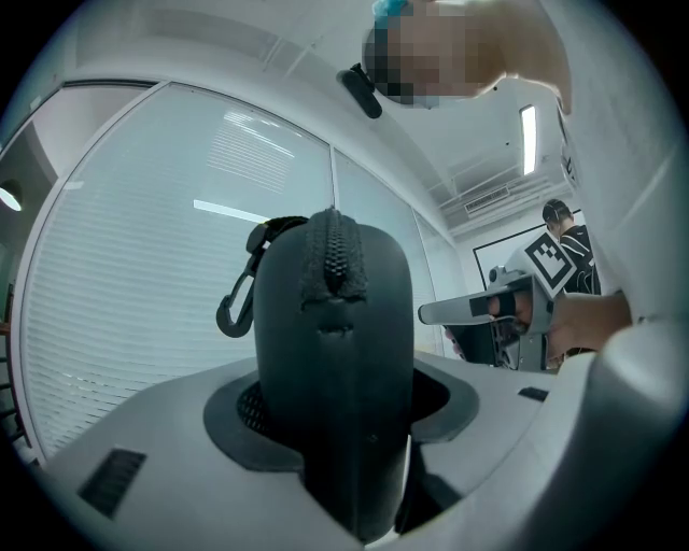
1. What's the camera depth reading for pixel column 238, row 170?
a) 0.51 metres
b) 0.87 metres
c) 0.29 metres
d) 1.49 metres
a) 0.51 metres
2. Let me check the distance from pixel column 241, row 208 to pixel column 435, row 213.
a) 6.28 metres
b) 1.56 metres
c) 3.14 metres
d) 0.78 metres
c) 3.14 metres
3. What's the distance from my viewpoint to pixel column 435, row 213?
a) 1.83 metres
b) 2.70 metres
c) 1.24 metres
b) 2.70 metres
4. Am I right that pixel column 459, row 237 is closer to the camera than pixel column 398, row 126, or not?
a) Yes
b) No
b) No
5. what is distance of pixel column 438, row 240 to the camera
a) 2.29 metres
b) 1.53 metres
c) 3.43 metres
a) 2.29 metres
